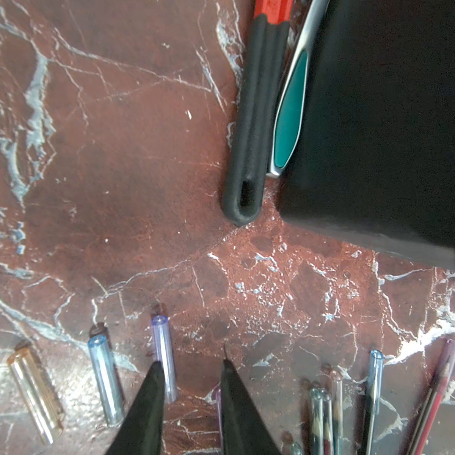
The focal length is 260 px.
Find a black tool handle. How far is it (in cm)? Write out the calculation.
Position in the image: (251, 147)
Endpoints: (237, 117), (273, 123)
Size in pixels = sqrt((273 - 237)**2 + (123 - 117)**2) = 36 px
Real size ~ 2.1 cm
Distance from the camera = focal length * real size / size in pixels = 260 * 2.1 / 36 = 15.2 cm
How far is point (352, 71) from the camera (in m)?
0.13
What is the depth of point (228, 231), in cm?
16.1
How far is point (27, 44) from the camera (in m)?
0.12
